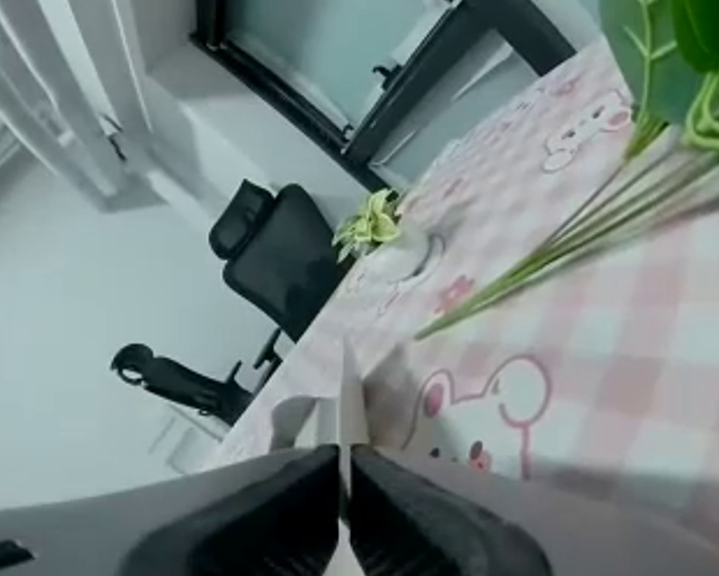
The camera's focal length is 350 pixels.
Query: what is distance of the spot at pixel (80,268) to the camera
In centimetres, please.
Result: 194.4 cm or so.
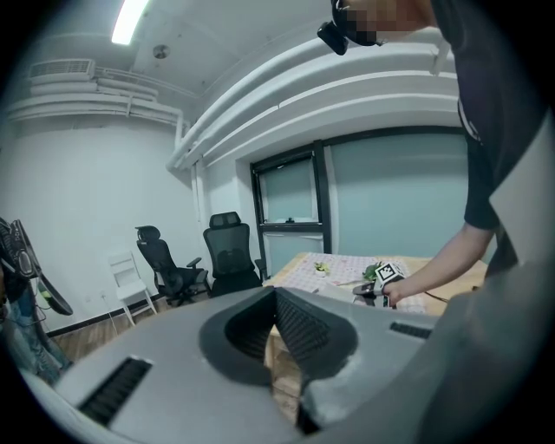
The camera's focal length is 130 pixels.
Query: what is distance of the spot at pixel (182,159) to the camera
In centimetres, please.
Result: 162.8 cm or so.
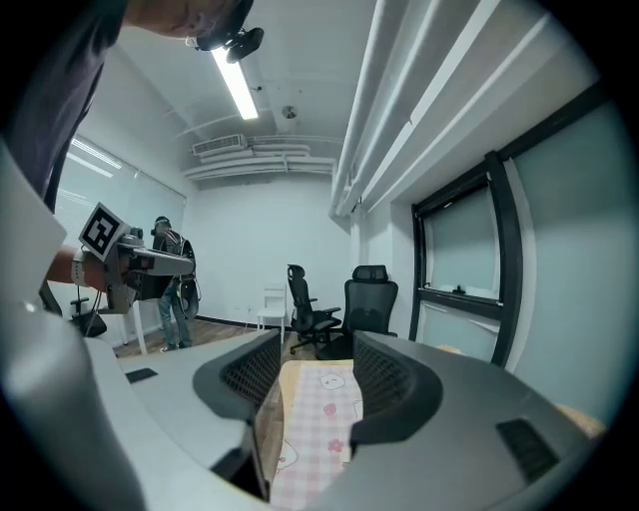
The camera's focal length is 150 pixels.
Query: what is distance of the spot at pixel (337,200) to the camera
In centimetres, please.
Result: 189.3 cm or so.
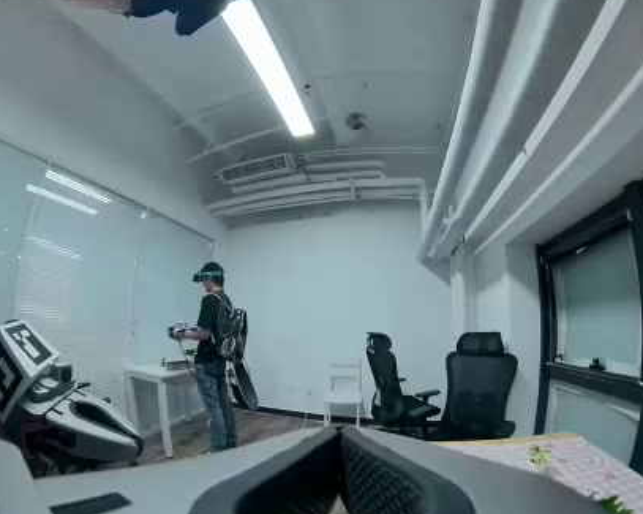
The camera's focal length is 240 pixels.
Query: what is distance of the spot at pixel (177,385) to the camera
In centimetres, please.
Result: 182.9 cm or so.
